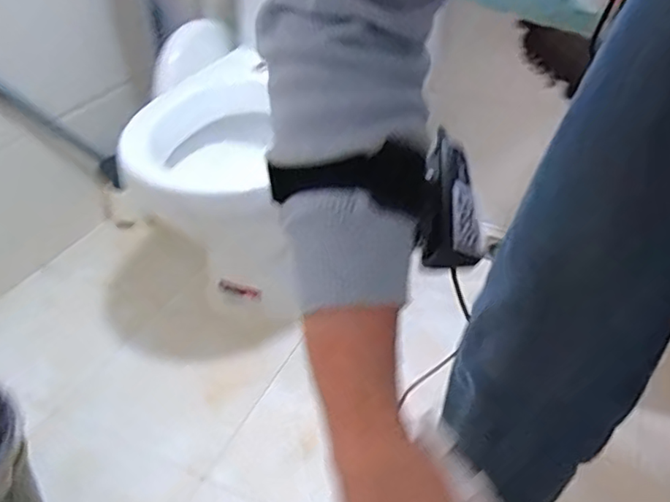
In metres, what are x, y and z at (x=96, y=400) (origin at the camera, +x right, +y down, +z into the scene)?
(-0.423, 0.267, 0.981)

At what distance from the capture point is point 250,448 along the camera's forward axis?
3.000 feet

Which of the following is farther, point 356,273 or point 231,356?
point 231,356

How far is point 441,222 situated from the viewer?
1.061 feet

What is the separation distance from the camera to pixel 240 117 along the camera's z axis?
1.13m

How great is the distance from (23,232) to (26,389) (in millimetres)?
435

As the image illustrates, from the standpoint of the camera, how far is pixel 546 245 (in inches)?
16.65

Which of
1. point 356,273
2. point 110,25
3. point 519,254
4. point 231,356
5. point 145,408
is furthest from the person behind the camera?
point 110,25

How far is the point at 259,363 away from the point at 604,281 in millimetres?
753

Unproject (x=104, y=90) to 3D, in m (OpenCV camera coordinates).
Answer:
(-0.549, -0.375, 1.393)

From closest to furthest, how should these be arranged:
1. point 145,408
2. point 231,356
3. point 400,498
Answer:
1. point 400,498
2. point 145,408
3. point 231,356

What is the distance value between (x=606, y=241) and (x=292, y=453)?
66.0 cm

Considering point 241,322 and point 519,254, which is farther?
point 241,322

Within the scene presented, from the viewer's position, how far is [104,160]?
4.648ft

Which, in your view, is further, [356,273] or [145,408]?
[145,408]

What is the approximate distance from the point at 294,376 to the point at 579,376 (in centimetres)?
64.6

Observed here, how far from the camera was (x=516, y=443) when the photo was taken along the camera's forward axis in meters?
0.48

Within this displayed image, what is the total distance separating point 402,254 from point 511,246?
0.560 ft

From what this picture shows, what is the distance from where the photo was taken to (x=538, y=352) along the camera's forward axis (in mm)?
436

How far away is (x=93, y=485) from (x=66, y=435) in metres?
0.12

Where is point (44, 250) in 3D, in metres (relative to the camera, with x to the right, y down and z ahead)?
(-0.685, 0.002, 1.338)

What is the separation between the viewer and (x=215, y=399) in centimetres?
99.8

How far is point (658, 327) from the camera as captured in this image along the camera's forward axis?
45.9 cm
